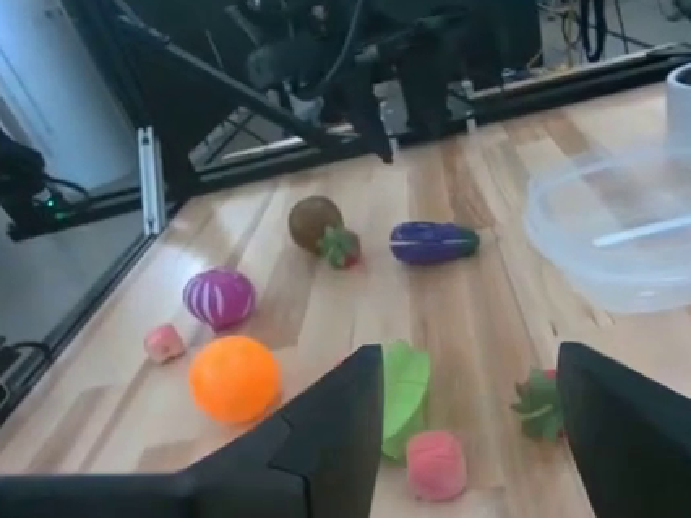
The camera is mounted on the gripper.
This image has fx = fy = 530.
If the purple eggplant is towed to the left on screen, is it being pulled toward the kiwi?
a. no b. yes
b
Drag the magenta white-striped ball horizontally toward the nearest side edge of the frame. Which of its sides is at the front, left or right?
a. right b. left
b
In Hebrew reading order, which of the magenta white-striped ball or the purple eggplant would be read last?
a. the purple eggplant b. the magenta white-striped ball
b
